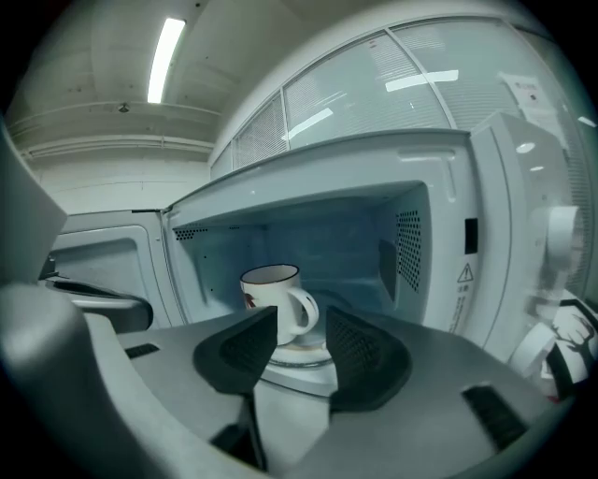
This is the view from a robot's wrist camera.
range to the cup at 275,299 ... 14.3 centimetres
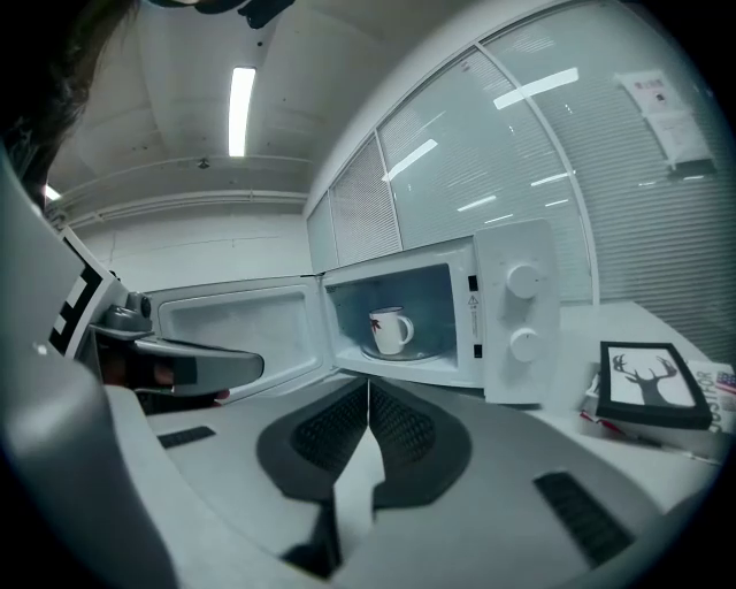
range to point 401,144 ... 107.1 centimetres
